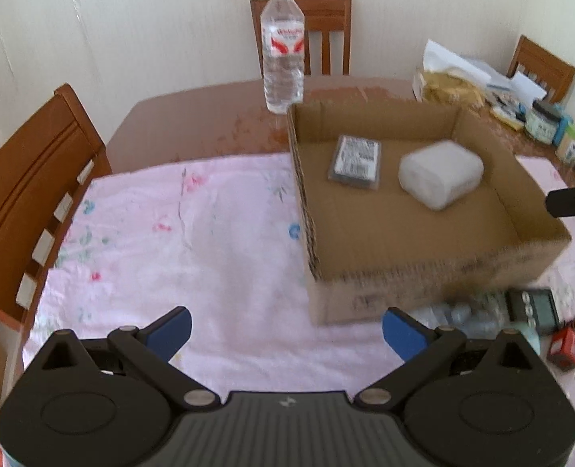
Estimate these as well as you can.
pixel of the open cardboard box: <435, 287>
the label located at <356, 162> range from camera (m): 0.326
